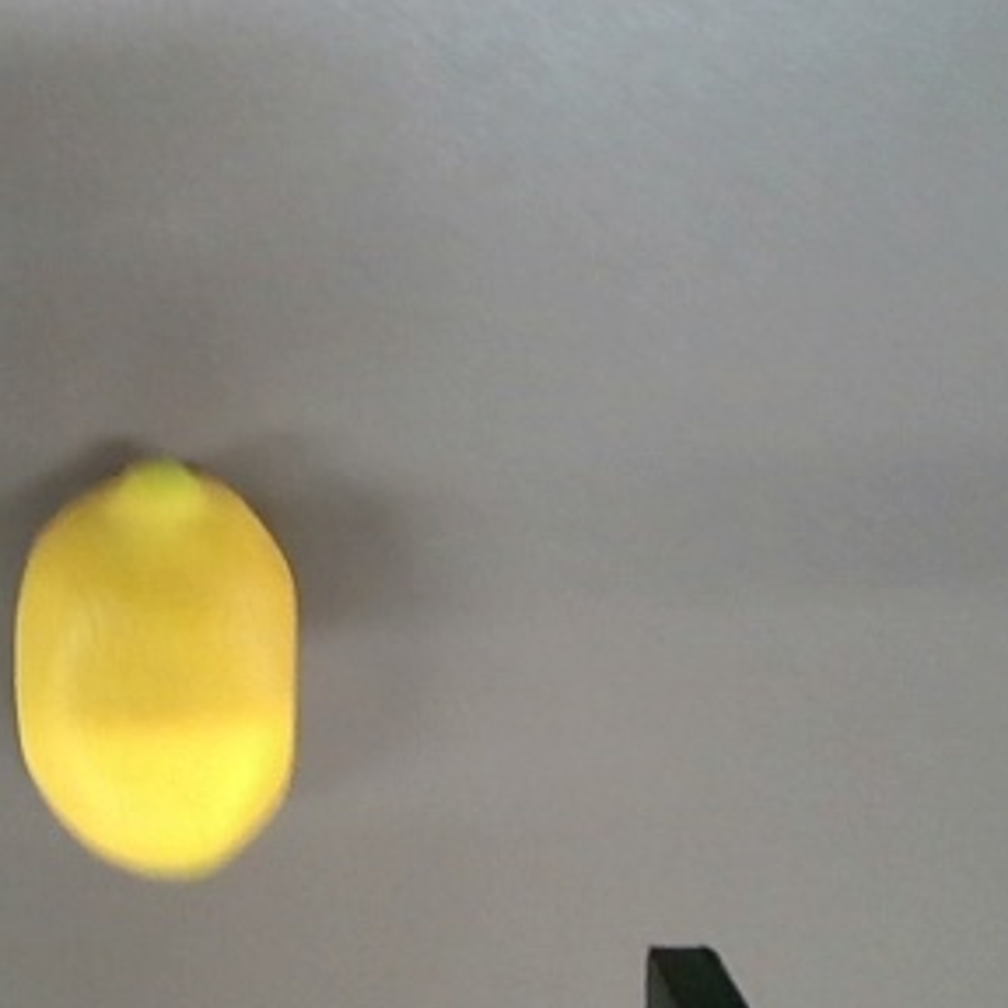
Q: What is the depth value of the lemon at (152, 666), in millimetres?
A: The lemon at (152, 666) sits about 262 millimetres away.
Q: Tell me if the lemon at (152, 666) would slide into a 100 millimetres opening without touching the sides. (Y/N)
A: Y
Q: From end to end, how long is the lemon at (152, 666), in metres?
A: I'd guess 0.088 metres.
